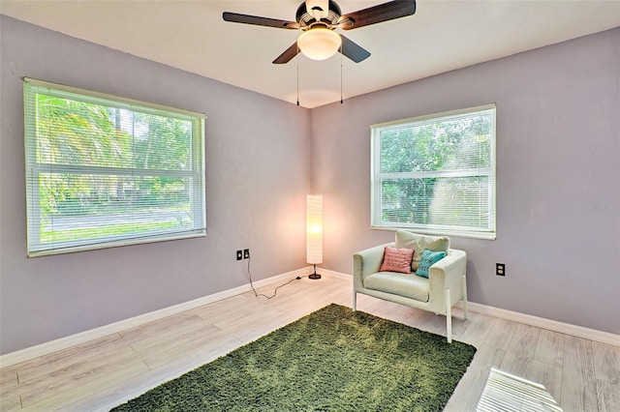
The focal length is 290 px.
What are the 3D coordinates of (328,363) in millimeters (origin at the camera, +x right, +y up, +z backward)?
(133, -1108, -2068)

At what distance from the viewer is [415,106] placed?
3.33 metres

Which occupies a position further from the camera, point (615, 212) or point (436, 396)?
point (615, 212)

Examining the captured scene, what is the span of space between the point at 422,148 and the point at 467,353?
211 cm

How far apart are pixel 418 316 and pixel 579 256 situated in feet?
4.62

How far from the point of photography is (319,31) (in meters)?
1.66

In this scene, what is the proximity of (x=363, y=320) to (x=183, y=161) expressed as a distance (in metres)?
2.40

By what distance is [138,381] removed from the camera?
191 cm

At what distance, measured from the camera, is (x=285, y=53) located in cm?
207

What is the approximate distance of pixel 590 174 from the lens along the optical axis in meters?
2.37

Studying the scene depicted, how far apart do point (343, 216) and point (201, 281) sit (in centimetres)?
198

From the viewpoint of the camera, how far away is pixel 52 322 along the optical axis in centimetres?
228

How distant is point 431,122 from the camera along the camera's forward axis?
325cm

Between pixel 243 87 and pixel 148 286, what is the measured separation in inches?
94.4

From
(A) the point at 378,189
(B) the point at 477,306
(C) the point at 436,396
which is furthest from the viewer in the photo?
(A) the point at 378,189

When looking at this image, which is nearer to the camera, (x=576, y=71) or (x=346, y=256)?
(x=576, y=71)

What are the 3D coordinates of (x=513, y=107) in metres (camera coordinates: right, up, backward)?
(1.87, 0.90, -2.70)

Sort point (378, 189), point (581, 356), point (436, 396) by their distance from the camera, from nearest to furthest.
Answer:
point (436, 396), point (581, 356), point (378, 189)

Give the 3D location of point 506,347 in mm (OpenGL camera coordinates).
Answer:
(1515, -1096, -2270)

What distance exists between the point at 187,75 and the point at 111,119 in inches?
34.7

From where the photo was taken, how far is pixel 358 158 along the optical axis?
152 inches

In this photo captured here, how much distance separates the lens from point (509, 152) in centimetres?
273
